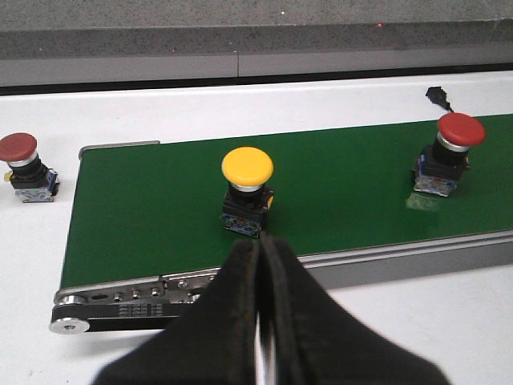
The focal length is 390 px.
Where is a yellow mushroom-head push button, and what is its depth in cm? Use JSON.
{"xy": [246, 166], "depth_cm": 28.4}
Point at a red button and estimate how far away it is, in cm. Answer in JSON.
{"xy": [460, 128], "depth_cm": 32.4}
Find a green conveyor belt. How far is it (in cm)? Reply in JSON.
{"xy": [147, 208], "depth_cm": 35.2}
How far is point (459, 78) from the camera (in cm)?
62.4
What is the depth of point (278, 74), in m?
0.59
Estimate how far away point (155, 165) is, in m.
0.39
